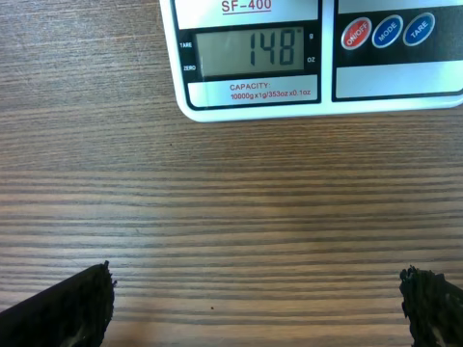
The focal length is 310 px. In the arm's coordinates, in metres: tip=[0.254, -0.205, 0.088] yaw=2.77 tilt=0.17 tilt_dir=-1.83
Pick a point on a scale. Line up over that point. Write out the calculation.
Scale: at (276, 58)
Going straight down, the gripper lands at: (266, 183)
Offset right in the image ≈ 0.004 m
Offset up in the image ≈ 0.070 m
Image right, in the arm's axes = (cos(yaw), sin(yaw)) = (cos(2.77), sin(2.77)) = (-0.932, 0.363)
Image up, in the arm's axes = (-sin(yaw), cos(yaw)) = (-0.363, -0.932)
Move = offset right * image right + offset up * image up = 0.004 * (-0.932, 0.363) + 0.070 * (-0.363, -0.932) = (-0.029, -0.064) m
Goal = tip + move = (0.254, -0.205) + (-0.029, -0.064) = (0.225, -0.269) m
Length of the move = sqrt((-0.029)^2 + (-0.064)^2) = 0.070 m
Lined up to begin with (within 0.02 m)? 0.070 >= 0.02, so no
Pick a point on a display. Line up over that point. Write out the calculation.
Display: at (243, 52)
Going straight down, the gripper lands at: (266, 183)
Offset right in the image ≈ -0.011 m
Offset up in the image ≈ 0.073 m
Image right, in the arm's axes = (cos(yaw), sin(yaw)) = (cos(2.77), sin(2.77)) = (-0.932, 0.363)
Image up, in the arm's axes = (-sin(yaw), cos(yaw)) = (-0.363, -0.932)
Move = offset right * image right + offset up * image up = -0.011 * (-0.932, 0.363) + 0.073 * (-0.363, -0.932) = (-0.016, -0.072) m
Goal = tip + move = (0.254, -0.205) + (-0.016, -0.072) = (0.238, -0.277) m
Length of the move = sqrt((-0.016)^2 + (-0.072)^2) = 0.074 m
Lined up to begin with (within 0.02 m)? 0.074 >= 0.02, so no
